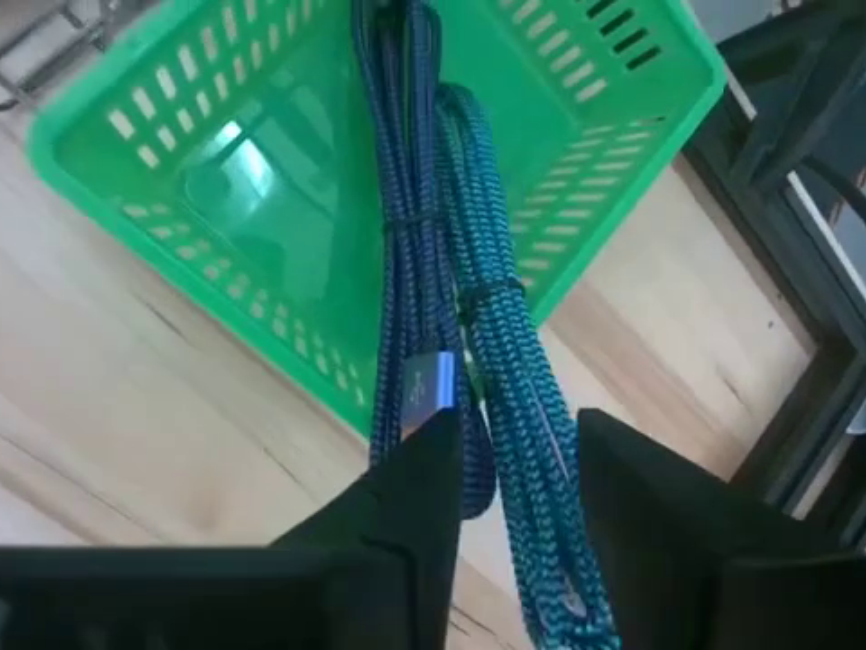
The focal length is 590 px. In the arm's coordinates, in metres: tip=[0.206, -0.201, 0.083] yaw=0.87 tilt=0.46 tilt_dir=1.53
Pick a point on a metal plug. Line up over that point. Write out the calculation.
Metal plug: at (426, 383)
Spot straight below the gripper: (495, 415)
Error right in the picture ~ -0.010 m
Error up in the picture ~ 0.004 m
Picture right, in the arm's axes = (cos(yaw), sin(yaw)) = (cos(0.87), sin(0.87)) = (0.645, 0.764)
Picture up, in the arm's axes = (-sin(yaw), cos(yaw)) = (-0.764, 0.645)
Move = error right * picture right + error up * picture up = -0.010 * (0.645, 0.764) + 0.004 * (-0.764, 0.645) = (-0.010, -0.005) m
Goal = tip + move = (0.206, -0.201) + (-0.010, -0.005) = (0.196, -0.206) m
Distance to move = sqrt((-0.010)**2 + (-0.005)**2) = 0.011 m
Lined up before the move (within 0.02 m)? 0.011 < 0.02, so yes
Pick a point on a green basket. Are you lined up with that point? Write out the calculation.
Green basket: at (248, 199)
Spot straight below the gripper: (495, 415)
Error right in the picture ~ -0.045 m
Error up in the picture ~ 0.051 m
Picture right, in the arm's axes = (cos(yaw), sin(yaw)) = (cos(0.87), sin(0.87)) = (0.645, 0.764)
Picture up, in the arm's axes = (-sin(yaw), cos(yaw)) = (-0.764, 0.645)
Move = error right * picture right + error up * picture up = -0.045 * (0.645, 0.764) + 0.051 * (-0.764, 0.645) = (-0.068, -0.001) m
Goal = tip + move = (0.206, -0.201) + (-0.068, -0.001) = (0.138, -0.202) m
Distance to move = sqrt((-0.068)**2 + (-0.001)**2) = 0.068 m
Lined up (within 0.02 m)? 0.068 >= 0.02, so no
